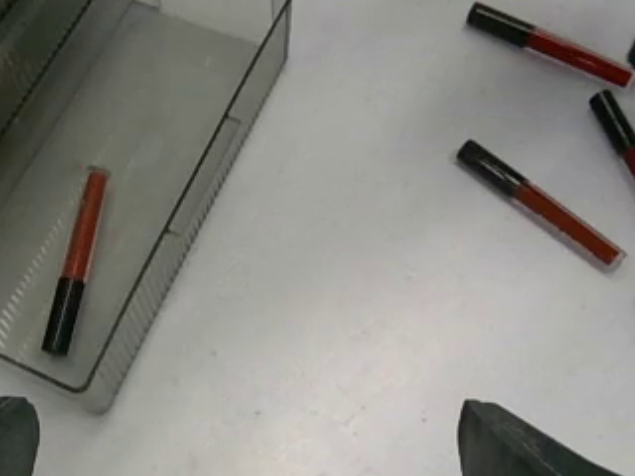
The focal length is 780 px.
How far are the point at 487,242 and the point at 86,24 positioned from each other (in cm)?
26.0

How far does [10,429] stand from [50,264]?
0.292 m

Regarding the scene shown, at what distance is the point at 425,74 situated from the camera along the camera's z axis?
47.4 centimetres

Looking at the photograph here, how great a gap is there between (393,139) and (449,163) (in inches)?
1.34

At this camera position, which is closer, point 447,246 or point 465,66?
point 447,246

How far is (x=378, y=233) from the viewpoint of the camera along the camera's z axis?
1.402 feet

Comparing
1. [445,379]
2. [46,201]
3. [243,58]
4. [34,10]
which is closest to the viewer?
[34,10]

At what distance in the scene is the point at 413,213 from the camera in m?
0.434

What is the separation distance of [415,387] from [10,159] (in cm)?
23.7

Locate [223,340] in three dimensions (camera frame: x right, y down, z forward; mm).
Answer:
(-49, 53, 397)

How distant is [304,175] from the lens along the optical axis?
1.448ft

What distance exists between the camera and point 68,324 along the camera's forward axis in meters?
0.386

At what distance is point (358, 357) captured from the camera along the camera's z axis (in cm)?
39.6

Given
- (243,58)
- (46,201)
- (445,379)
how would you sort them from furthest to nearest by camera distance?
1. (243,58)
2. (46,201)
3. (445,379)

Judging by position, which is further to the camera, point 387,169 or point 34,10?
point 387,169

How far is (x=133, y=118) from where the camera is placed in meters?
0.451

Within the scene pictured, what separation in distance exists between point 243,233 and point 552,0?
244mm

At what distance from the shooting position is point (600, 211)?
1.443ft

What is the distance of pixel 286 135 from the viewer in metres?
0.452

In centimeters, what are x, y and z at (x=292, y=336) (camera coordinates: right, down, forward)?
(-1.3, 5.1, 39.9)

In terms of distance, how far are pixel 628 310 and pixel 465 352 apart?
90mm

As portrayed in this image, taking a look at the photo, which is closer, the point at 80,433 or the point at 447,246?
the point at 80,433

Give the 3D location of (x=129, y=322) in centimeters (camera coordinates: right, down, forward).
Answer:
(-9.0, 4.1, 36.8)
